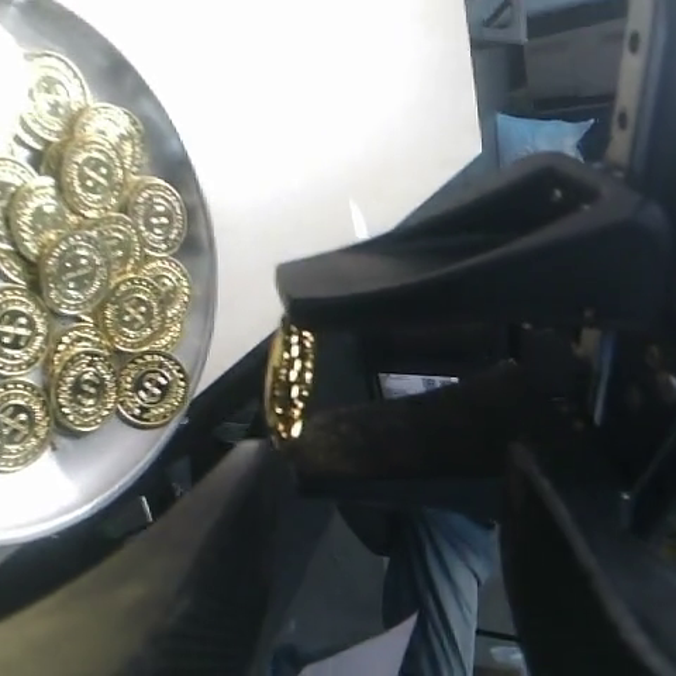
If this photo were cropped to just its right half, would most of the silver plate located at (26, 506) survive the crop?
no
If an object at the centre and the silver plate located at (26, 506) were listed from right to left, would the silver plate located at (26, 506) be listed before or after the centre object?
after
